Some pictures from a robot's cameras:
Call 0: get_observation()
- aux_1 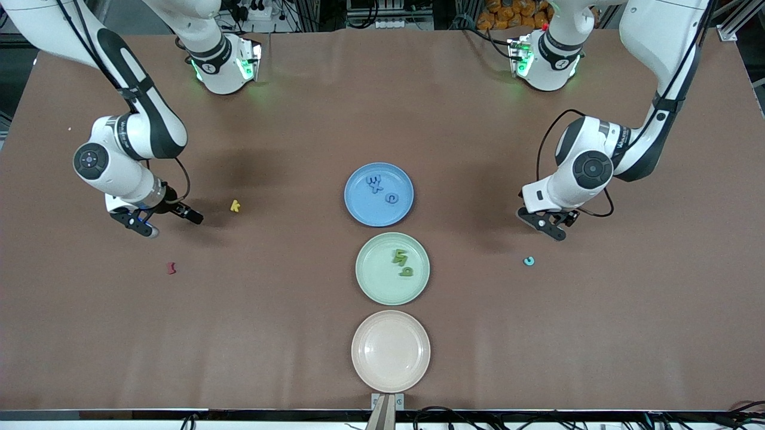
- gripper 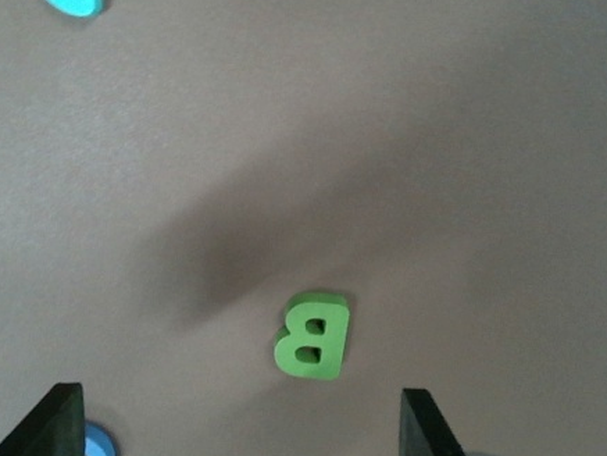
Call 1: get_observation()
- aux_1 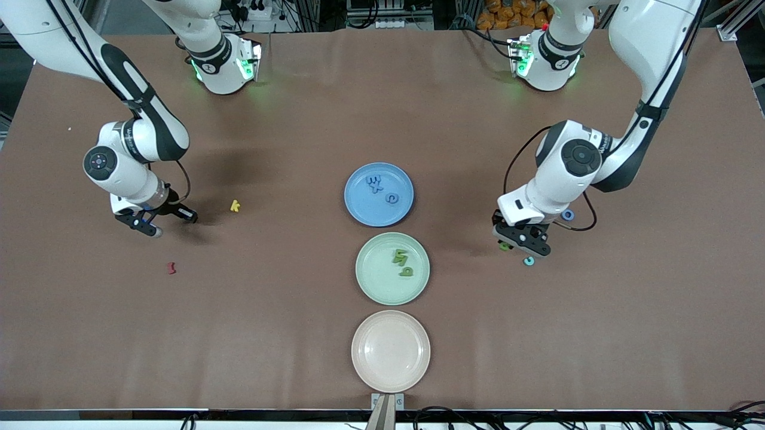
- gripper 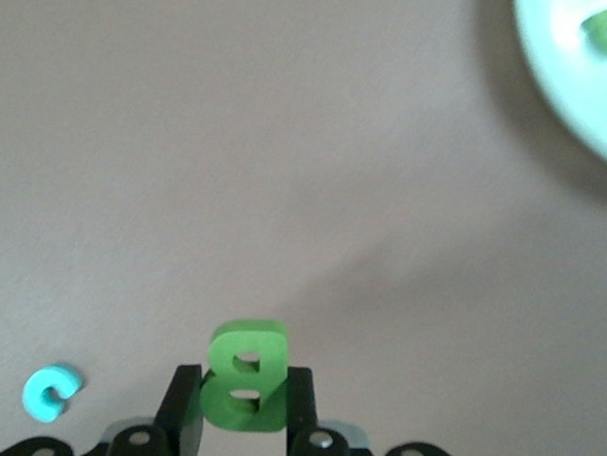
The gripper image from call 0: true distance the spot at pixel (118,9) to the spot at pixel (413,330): 151 millimeters
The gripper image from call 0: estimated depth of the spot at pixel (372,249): 194 millimeters
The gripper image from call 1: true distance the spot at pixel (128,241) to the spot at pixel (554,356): 219 millimeters
